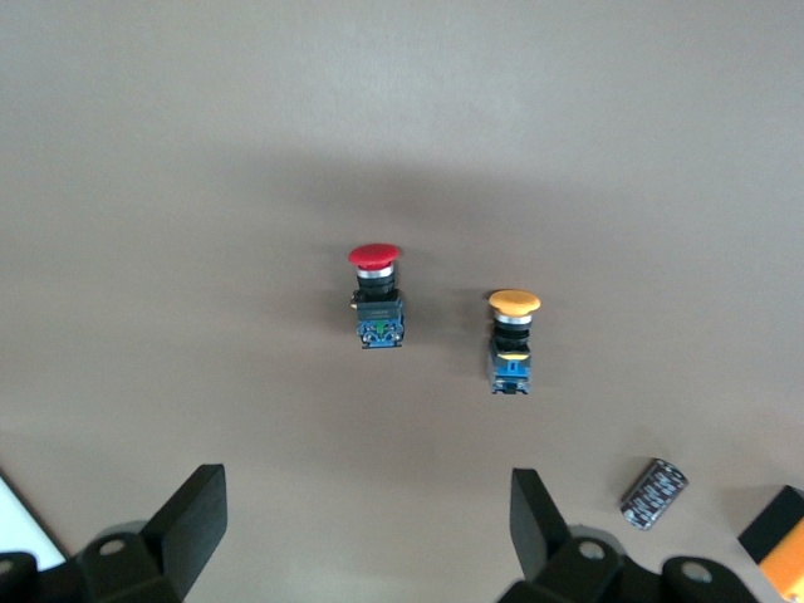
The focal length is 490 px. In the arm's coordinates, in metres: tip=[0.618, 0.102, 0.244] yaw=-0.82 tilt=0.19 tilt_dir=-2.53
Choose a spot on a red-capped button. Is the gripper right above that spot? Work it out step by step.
Red-capped button: pixel (374, 256)
Going straight down, the gripper lands at: (395, 290)
Offset right in the image ≈ -0.014 m
Offset up in the image ≈ 0.029 m
Image right, in the arm's axes = (cos(yaw), sin(yaw)) = (cos(-0.82), sin(-0.82)) = (0.682, -0.731)
Image up, in the arm's axes = (-sin(yaw), cos(yaw)) = (0.731, 0.682)
Move = offset right · image right + offset up · image up = -0.014 · (0.682, -0.731) + 0.029 · (0.731, 0.682) = (0.012, 0.030) m
Goal = tip + move = (0.618, 0.102) + (0.012, 0.030) = (0.630, 0.132) m
Distance to move = √(0.012² + 0.030²) = 0.032 m
Lined up (within 0.02 m)? 0.032 ≥ 0.02, so no
